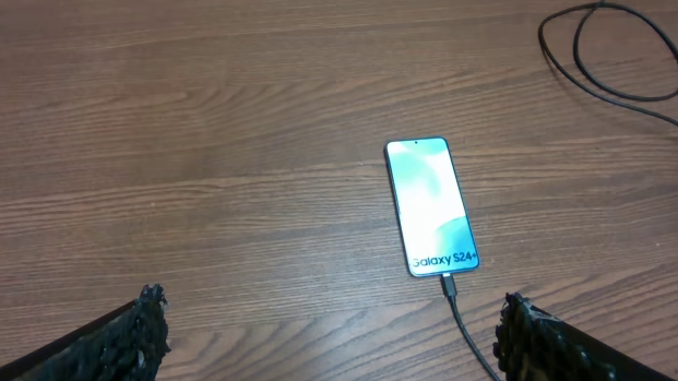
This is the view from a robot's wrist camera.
Along the viewing direction, how far away is the point at (x=370, y=227)?
Answer:
38.2 cm
Distance, the point at (x=370, y=227) to the point at (x=66, y=115)?
Answer:
38.0 cm
How far does the camera sit from the point at (x=668, y=188)?
Answer:
42.6 cm
